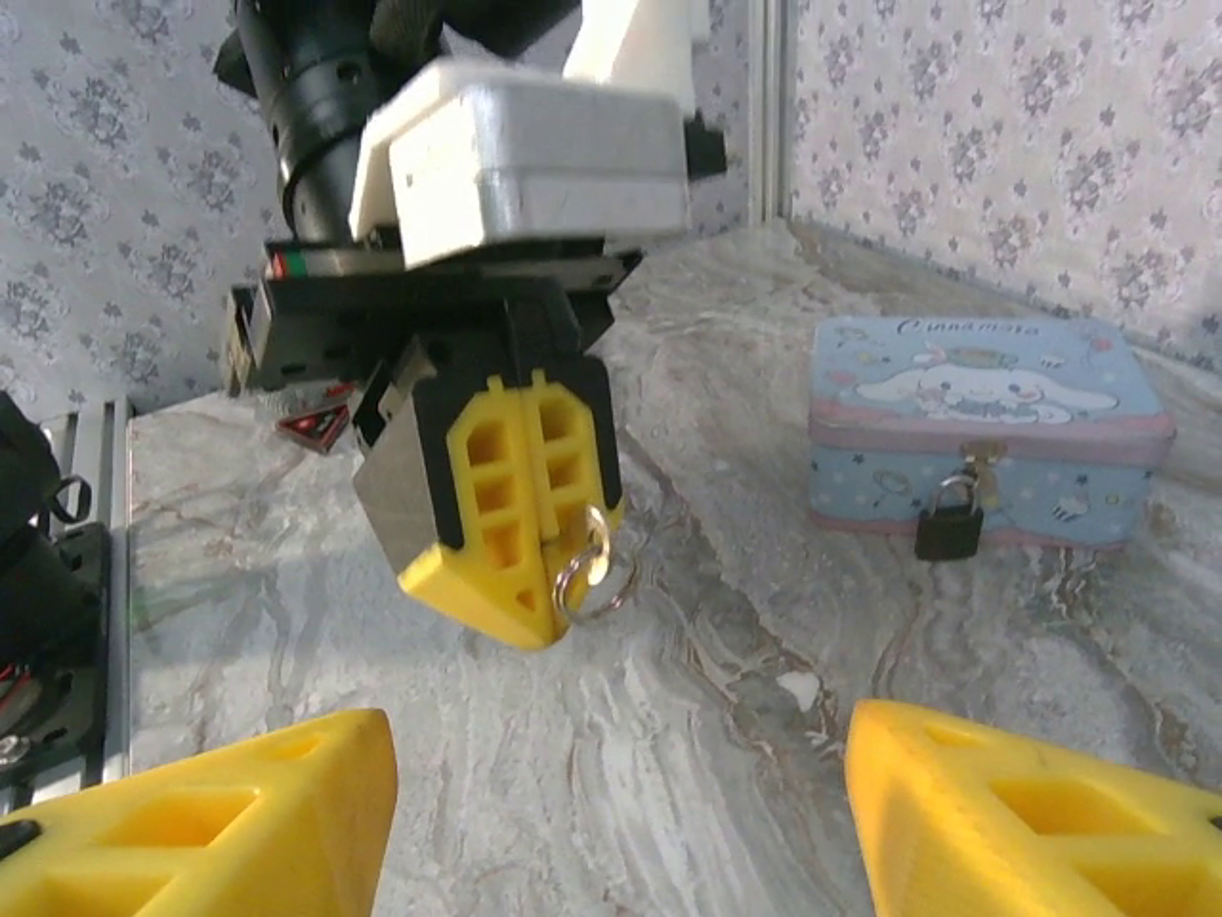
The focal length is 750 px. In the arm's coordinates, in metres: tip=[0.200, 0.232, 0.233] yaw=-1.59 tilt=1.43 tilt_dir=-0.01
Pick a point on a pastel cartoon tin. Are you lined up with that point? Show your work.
Pastel cartoon tin: pixel (984, 419)
Going straight down, the gripper lands: below the picture
Error right in the picture ≈ 0.179 m
Error up in the picture ≈ 0.270 m
Picture right, in the arm's axes = (cos(yaw), sin(yaw)) = (cos(-1.59), sin(-1.59)) = (-0.019, -1.000)
Picture up, in the arm's axes = (-sin(yaw), cos(yaw)) = (1.000, -0.019)
Move = error right · picture right + error up · picture up = 0.179 · (-0.019, -1.000) + 0.270 · (1.000, -0.019) = (0.267, -0.184) m
New position = tip + move = (0.200, 0.232) + (0.267, -0.184) = (0.467, 0.048) m
Length of the move = √(0.267² + (-0.184)²) = 0.324 m
Lined up (within 0.02 m)? 0.324 ≥ 0.02, so no
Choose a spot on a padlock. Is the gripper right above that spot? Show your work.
Padlock: pixel (948, 520)
Going straight down, the gripper lands: below the picture
Error right in the picture ≈ 0.160 m
Error up in the picture ≈ 0.250 m
Picture right, in the arm's axes = (cos(yaw), sin(yaw)) = (cos(-1.59), sin(-1.59)) = (-0.019, -1.000)
Picture up, in the arm's axes = (-sin(yaw), cos(yaw)) = (1.000, -0.019)
Move = error right · picture right + error up · picture up = 0.160 · (-0.019, -1.000) + 0.250 · (1.000, -0.019) = (0.247, -0.165) m
New position = tip + move = (0.200, 0.232) + (0.247, -0.165) = (0.447, 0.067) m
Length of the move = √(0.247² + (-0.165)²) = 0.297 m
Lined up (within 0.02 m)? 0.297 ≥ 0.02, so no
